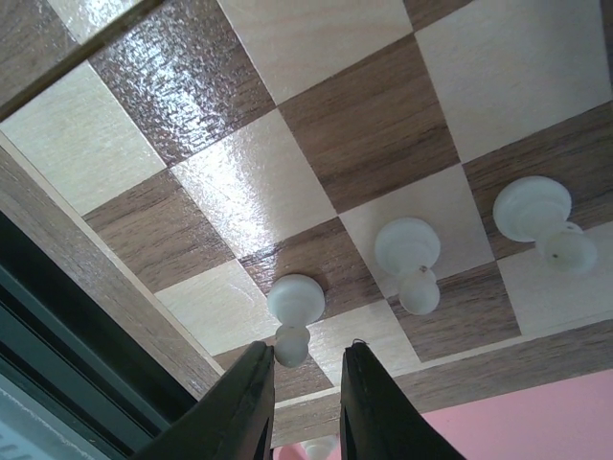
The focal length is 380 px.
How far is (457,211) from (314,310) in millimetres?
45

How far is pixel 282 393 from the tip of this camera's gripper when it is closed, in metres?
0.045

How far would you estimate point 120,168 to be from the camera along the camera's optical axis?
91 mm

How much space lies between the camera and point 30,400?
19.1cm

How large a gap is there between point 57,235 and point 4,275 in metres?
0.075

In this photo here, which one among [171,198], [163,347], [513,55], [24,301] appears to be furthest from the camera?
[24,301]

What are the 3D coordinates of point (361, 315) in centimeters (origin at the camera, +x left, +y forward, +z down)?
(-1.6, 11.0, 2.5)

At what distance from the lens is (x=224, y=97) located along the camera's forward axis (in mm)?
80

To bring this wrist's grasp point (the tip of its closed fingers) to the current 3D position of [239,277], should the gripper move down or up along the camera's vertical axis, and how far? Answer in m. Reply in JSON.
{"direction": "up", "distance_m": 0.020}

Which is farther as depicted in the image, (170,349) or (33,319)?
(33,319)

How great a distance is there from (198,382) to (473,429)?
0.125 meters

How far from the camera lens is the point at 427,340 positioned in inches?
4.47

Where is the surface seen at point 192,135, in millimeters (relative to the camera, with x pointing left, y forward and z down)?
(26, 85, -21)

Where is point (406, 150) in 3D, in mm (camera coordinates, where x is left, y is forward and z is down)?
(-22, 83, -17)

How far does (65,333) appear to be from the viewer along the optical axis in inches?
6.54

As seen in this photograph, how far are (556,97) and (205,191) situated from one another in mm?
79

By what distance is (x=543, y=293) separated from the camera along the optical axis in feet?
0.331

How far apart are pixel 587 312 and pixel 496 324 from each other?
0.079ft

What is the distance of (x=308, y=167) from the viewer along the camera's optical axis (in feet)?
0.286

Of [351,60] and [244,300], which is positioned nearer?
[351,60]

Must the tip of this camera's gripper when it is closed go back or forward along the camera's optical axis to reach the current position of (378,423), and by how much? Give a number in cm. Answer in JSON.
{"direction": "back", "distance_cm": 3.9}

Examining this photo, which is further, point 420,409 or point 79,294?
point 79,294

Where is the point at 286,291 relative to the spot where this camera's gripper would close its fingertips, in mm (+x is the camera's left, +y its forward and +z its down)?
(7, 7, -17)

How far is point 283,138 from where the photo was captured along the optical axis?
8.4 centimetres

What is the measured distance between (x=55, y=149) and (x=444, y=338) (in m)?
0.117

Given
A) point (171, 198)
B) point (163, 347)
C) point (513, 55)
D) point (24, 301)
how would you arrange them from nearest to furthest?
point (513, 55)
point (171, 198)
point (163, 347)
point (24, 301)

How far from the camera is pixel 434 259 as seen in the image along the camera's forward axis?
9.2cm
